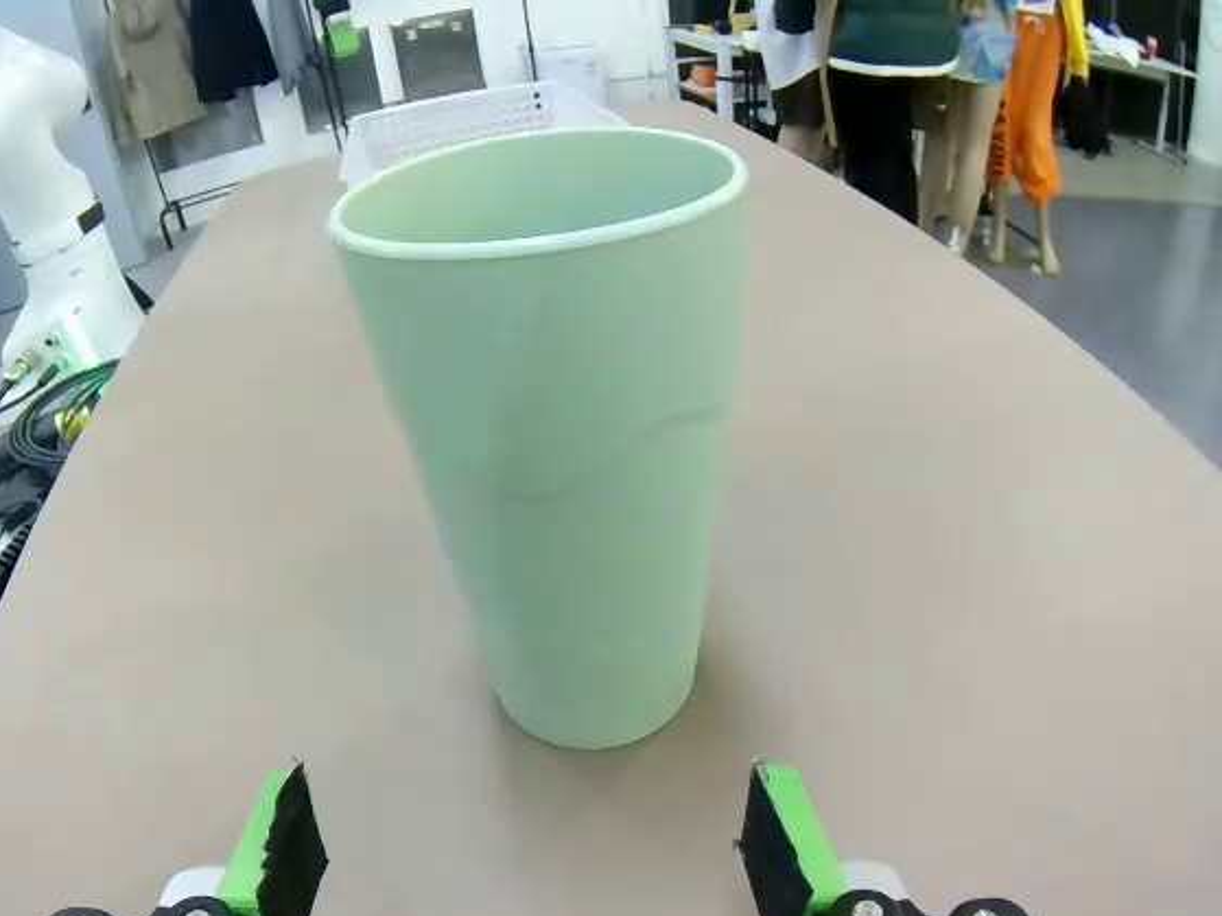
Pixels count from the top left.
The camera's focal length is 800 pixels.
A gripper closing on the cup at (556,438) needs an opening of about 7.2 cm.
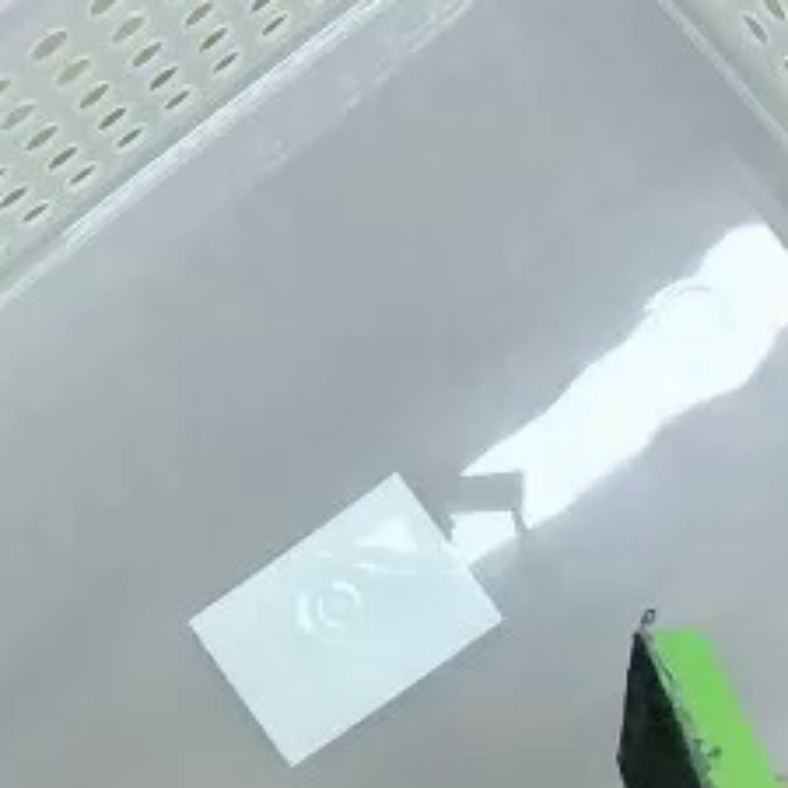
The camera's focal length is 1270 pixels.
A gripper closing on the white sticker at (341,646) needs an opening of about 3.5 cm.
